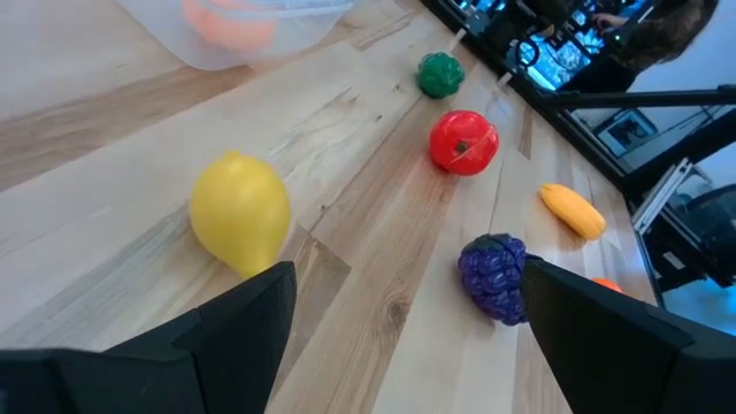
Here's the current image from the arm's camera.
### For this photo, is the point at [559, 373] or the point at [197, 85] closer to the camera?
point at [559, 373]

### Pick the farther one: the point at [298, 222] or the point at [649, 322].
point at [298, 222]

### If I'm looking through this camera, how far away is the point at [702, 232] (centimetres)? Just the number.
75.9

